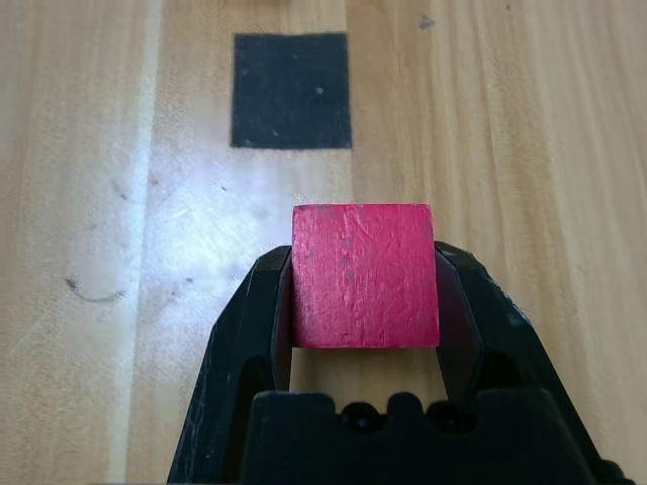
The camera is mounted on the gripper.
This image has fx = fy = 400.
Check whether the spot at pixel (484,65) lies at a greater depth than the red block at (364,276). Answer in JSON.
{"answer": true}
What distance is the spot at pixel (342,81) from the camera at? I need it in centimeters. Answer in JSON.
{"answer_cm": 16.7}
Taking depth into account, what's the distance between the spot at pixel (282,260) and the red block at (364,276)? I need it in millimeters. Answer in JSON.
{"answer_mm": 23}
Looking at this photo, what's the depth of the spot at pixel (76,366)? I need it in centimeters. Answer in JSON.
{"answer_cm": 13.9}
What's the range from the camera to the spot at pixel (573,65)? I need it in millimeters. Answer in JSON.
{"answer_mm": 170}
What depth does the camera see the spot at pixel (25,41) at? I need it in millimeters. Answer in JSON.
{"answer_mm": 167}
